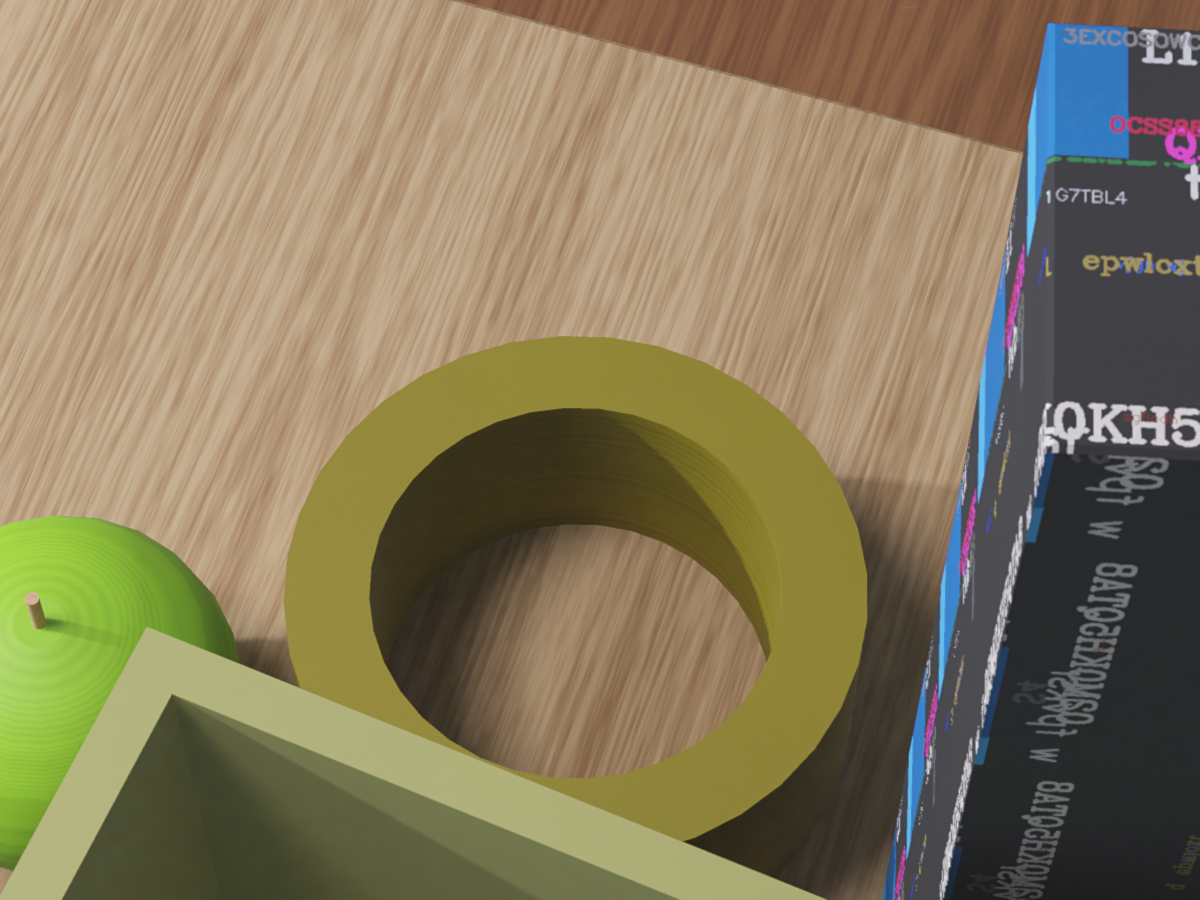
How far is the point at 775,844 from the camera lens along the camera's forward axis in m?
0.68

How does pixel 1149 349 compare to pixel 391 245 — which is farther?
pixel 391 245

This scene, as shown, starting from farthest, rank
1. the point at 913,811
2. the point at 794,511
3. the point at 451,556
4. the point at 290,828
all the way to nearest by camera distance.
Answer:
the point at 451,556
the point at 794,511
the point at 913,811
the point at 290,828

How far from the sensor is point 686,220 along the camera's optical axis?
0.77m

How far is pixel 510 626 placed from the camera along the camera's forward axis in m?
0.72

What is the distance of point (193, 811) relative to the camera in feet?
1.85

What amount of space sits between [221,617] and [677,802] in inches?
3.68

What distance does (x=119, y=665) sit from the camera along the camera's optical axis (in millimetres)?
653

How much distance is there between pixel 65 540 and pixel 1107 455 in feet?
0.97

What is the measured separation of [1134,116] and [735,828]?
0.25m

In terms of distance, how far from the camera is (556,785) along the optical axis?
25.76 inches

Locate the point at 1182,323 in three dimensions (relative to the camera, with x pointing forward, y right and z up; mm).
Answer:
(422, 67, 15)

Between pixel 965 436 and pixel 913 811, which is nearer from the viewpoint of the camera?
pixel 913 811

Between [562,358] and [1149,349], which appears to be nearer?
[1149,349]

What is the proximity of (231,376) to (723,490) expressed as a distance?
0.12 metres

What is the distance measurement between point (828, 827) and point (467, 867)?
176 mm

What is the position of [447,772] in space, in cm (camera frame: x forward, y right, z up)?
(52.3, -2.2, -4.6)

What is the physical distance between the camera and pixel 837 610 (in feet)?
2.20

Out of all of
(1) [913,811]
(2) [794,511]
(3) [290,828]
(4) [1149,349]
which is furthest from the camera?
(2) [794,511]

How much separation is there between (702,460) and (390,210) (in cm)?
11.2

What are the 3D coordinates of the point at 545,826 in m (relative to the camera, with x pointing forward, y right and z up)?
(0.519, -0.008, -0.053)

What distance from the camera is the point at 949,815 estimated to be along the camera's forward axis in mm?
532

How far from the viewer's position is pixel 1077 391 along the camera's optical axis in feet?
1.37
